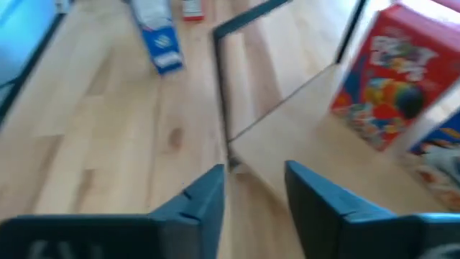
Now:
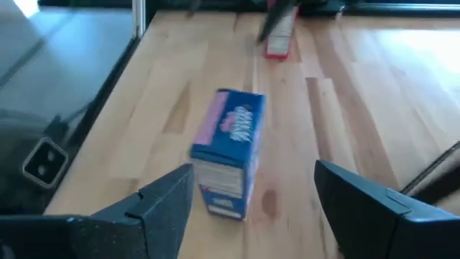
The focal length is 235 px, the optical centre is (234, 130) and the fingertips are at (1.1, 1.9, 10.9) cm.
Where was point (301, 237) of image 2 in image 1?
[199, 160]
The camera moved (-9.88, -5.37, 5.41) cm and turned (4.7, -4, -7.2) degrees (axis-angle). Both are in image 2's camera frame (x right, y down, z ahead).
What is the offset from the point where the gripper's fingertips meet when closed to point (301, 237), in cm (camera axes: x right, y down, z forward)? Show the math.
In image 1: (199, 160)
Lens distortion: small
With the camera's turn undone = (199, 160) rotated by (-4.7, 4, 7.2) degrees = (211, 176)
Disparity in x = 211 − 301 = -90 px
Pixels from centre = 211 − 234 = -23 px
Depth = (focal length × move right − pixels from centre × move ahead) / disparity = (235 × (-9.88) − (-23) × 5.41) / (-90) = (-2321.8 − (-124.43)) / (-90) = -2197.37 / (-90) = 24.4 cm
Right of the camera = (x − centre x) × depth / focal length = (301 − 234) × 24.4 / 235 = 7.0 cm
Down from the camera = (y − centre y) × depth / focal length = (237 − 130) × 24.4 / 235 = 11.1 cm
From the fingertips = (right, down, depth) − fingertips = (7.0, 11.1, 24.4) − (1.1, 1.9, 10.9) = (5.9, 9.2, 13.5) cm
If I closed now, would that point be between the fingertips? no
